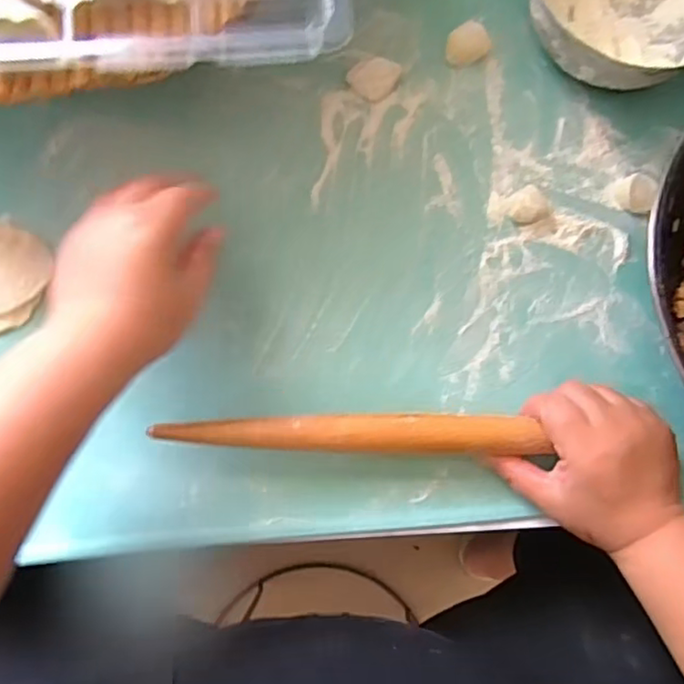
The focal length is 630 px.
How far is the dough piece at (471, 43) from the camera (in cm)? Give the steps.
Edge pixels: (468, 20), (468, 66)
Real size: about 3.3 cm
Size in pixels = 66 - 20 = 46 px
Depth = focal length * real size / size in pixels = 630 * 3.3 / 46 = 45.2 cm
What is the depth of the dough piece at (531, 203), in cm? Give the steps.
Edge pixels: (506, 217), (547, 197)
Real size: about 3.1 cm
Size in pixels = sqrt((547 - 506)^2 + (217 - 197)^2) = 46 px
Depth = focal length * real size / size in pixels = 630 * 3.1 / 46 = 42.5 cm
